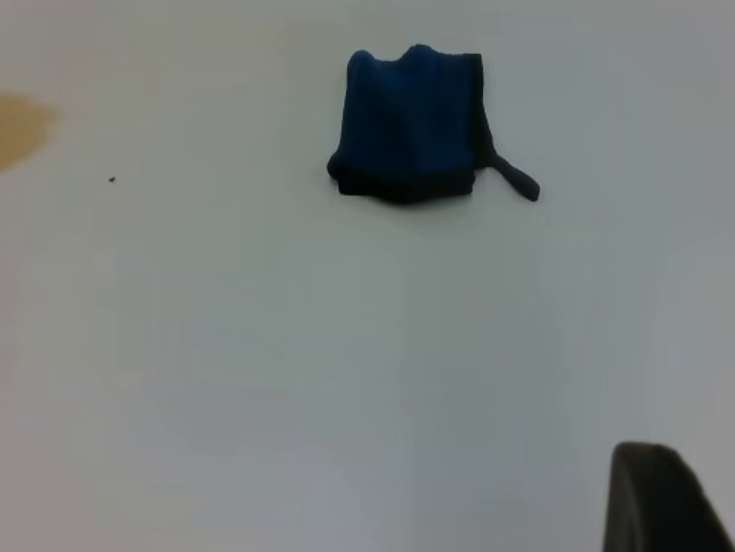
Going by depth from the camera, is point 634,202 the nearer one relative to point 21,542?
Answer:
no
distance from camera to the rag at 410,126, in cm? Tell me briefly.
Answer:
Close to 59.0 centimeters.
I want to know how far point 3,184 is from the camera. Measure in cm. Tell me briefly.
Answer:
Point 3,184 sits about 58.6 centimeters away.
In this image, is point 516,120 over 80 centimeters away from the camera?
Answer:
no
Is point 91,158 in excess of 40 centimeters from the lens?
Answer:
yes
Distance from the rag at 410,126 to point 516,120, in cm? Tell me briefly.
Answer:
Estimated: 7.6 centimeters.
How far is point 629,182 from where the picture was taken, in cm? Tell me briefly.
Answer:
It's roughly 58.3 centimeters from the lens.
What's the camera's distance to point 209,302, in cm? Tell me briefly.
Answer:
I'd say 54.0 centimeters.
